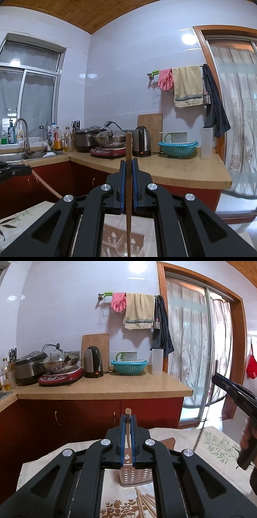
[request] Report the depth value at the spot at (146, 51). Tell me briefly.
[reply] 1160 millimeters or so.
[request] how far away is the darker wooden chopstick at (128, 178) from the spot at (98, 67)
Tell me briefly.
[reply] About 1830 millimeters apart.
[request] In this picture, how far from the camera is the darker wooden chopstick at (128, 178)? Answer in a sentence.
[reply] I'd estimate 113 millimeters.
